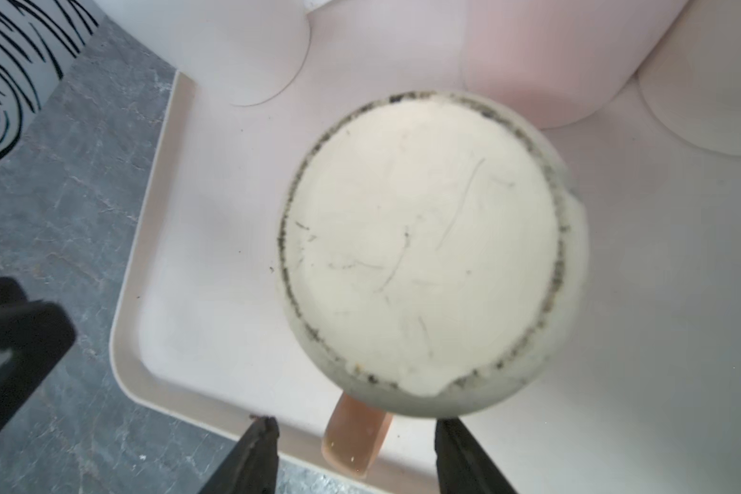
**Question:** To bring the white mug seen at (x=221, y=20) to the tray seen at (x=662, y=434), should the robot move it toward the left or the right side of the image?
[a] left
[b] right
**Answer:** [b]

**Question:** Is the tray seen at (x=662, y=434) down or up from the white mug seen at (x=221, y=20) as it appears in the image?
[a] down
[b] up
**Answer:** [a]

